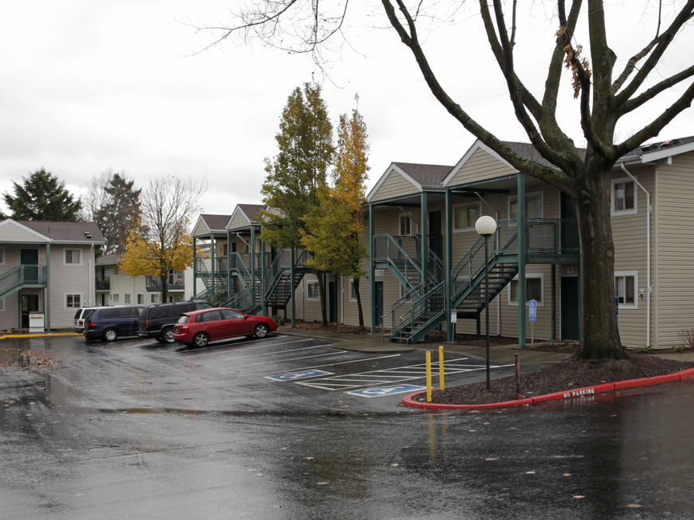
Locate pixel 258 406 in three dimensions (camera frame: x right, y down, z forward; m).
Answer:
(-1.65, 2.78, 14.59)

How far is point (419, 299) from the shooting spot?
2635cm

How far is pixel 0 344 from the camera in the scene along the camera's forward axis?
119 feet

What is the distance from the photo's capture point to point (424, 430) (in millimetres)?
11051

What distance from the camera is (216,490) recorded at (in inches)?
309

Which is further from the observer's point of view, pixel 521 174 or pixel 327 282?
pixel 327 282

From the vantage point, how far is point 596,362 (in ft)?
49.7

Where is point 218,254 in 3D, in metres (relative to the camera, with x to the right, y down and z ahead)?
(-8.85, -0.42, 53.94)

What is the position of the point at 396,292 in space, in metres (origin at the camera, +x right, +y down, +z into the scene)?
(2.21, 1.43, 33.47)

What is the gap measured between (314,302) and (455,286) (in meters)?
15.3

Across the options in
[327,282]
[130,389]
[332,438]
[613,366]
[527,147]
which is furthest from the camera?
[327,282]

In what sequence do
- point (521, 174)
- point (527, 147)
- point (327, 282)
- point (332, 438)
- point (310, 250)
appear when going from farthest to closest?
point (327, 282), point (310, 250), point (527, 147), point (521, 174), point (332, 438)

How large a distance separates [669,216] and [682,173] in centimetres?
133

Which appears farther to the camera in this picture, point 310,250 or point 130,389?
point 310,250

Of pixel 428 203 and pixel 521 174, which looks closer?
pixel 521 174

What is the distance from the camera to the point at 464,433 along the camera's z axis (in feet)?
35.0

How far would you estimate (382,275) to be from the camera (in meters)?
34.3

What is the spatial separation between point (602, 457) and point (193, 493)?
451cm

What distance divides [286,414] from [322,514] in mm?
6840

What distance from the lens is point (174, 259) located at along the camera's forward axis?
51.4m

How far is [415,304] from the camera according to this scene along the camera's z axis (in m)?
25.9

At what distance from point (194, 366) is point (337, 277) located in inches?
586

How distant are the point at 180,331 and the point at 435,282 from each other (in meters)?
9.90
